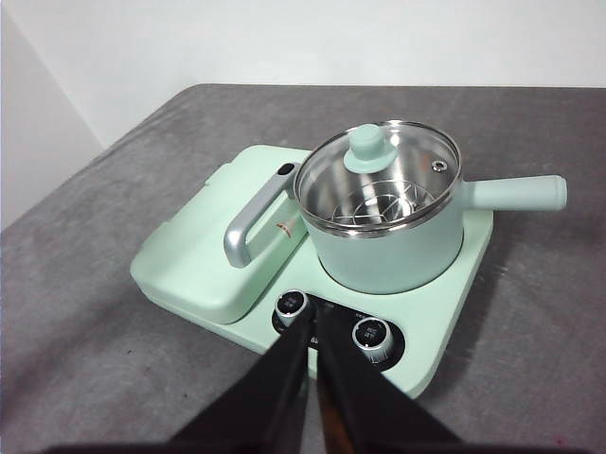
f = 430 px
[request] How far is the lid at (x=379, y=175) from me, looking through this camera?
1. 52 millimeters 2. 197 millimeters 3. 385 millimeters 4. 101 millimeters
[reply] 3.
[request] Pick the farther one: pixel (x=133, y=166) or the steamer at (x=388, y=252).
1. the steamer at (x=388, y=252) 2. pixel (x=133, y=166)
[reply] 2.
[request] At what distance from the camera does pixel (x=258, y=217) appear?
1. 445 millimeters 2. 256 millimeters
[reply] 1.
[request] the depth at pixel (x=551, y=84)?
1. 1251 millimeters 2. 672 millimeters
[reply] 2.
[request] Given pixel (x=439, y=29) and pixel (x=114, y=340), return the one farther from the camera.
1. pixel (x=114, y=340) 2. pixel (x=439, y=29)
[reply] 2.
